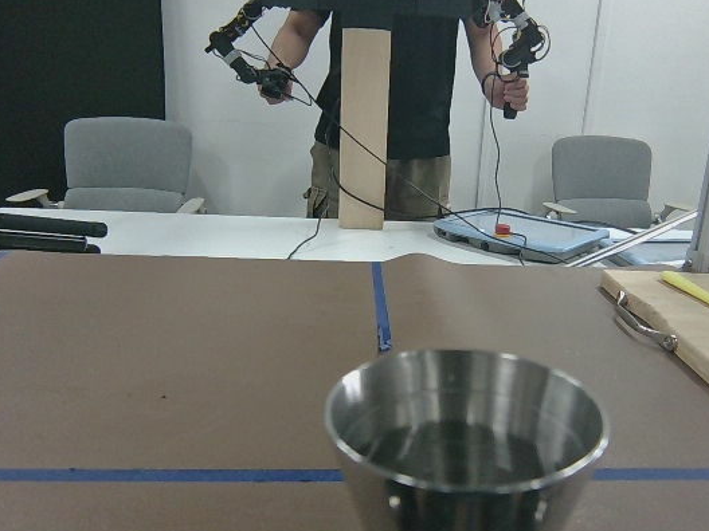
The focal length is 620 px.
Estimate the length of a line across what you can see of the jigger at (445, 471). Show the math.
True span ≈ 7.8 cm
Endpoints: (343, 471), (591, 471)
Span in the image = 591 - 343 = 248 px
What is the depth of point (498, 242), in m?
1.150
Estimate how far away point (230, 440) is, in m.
0.353
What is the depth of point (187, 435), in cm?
35.7
